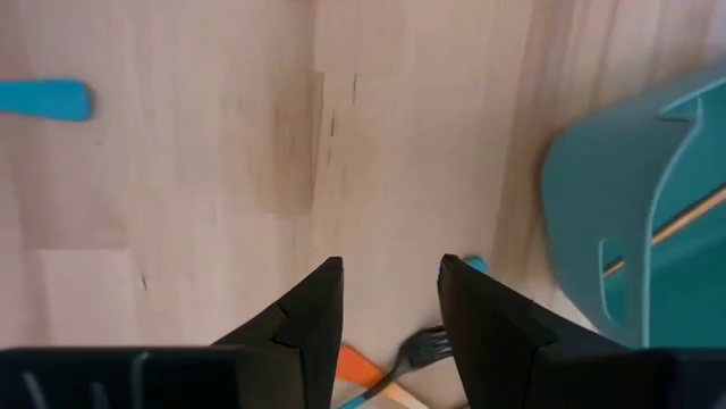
Question: From the camera's point of view, is pixel (119, 24) more than 8 cm away? Return a boolean.
Answer: True

Question: Can you tell how far pixel (317, 227) is from the camera?
Answer: 20.2 cm

Question: Could you estimate how far pixel (424, 199) is from the camera?
Answer: 21.0 cm

Question: How far is pixel (537, 219) from where the picture was taken?
Answer: 22.8 cm

Question: i need the depth for pixel (478, 255)
Answer: 22.6 cm

